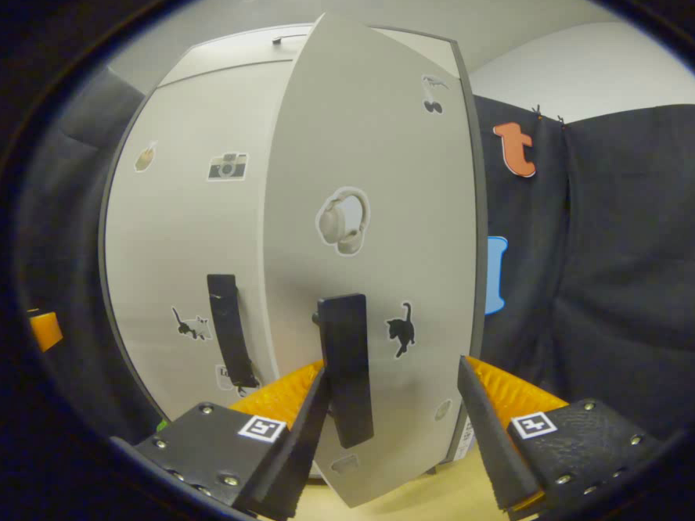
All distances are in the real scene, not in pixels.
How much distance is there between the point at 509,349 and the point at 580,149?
4.266 feet

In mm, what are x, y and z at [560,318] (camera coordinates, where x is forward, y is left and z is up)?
(953, -1104, -366)

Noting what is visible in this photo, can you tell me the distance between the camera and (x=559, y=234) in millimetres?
940

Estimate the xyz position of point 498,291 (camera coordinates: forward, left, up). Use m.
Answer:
(0.967, -0.659, -0.160)

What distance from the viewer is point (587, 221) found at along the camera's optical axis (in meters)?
0.813

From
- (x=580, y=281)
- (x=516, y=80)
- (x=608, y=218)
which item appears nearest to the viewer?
(x=608, y=218)

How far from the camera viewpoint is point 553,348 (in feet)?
3.205

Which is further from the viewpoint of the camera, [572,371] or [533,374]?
[533,374]

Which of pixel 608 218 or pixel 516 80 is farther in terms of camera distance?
pixel 516 80

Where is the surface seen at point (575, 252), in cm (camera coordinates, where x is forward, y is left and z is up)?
(89.5, -113.8, 4.7)

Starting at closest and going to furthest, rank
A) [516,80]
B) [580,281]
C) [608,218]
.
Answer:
[608,218] → [580,281] → [516,80]

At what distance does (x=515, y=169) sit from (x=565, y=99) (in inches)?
33.15

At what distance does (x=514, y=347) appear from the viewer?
1.005 m

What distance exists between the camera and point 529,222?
3.099 ft

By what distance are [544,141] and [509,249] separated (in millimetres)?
740

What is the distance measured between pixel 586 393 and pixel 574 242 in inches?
36.93

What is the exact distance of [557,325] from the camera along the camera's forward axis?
0.967 meters

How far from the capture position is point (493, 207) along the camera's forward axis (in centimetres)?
94.3

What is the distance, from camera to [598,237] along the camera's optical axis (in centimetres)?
74.7

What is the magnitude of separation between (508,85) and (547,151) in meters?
1.010

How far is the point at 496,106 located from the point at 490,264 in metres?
0.945

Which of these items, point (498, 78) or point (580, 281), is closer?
point (580, 281)

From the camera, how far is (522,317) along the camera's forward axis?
0.985 m
